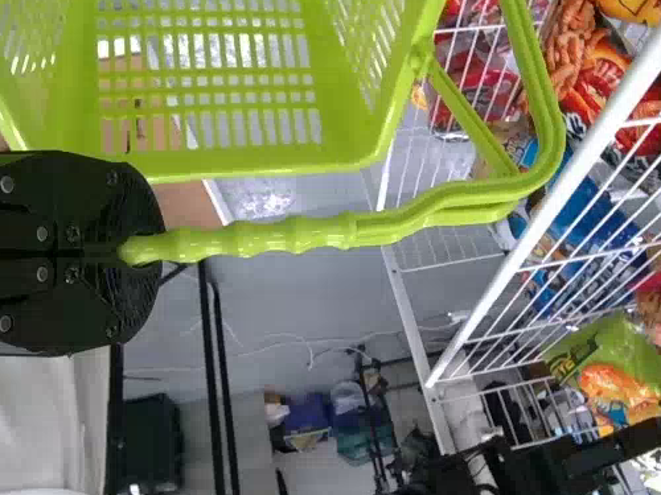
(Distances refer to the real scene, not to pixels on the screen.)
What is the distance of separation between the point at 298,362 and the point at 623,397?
9.821ft

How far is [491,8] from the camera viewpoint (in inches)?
23.65

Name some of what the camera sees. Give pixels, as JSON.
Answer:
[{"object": "basket handle", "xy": [298, 234]}]

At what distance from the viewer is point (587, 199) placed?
542 mm

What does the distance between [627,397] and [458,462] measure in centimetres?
22.5

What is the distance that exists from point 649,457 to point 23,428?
1.169 meters

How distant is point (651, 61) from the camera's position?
8.58 inches

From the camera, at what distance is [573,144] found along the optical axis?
58.6cm

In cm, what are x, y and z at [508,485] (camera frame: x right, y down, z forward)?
(17.0, 22.8, 49.0)

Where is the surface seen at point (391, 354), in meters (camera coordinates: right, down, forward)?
(0.425, 0.740, 3.575)

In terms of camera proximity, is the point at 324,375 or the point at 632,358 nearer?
the point at 632,358

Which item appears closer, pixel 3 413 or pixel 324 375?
pixel 3 413

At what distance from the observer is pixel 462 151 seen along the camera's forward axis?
0.867 meters

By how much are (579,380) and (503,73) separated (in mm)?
393

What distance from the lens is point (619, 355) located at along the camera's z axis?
1.802 ft

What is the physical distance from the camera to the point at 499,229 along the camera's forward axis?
70.8 centimetres

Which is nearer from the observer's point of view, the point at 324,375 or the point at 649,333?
the point at 649,333

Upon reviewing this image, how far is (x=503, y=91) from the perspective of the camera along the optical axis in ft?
2.240
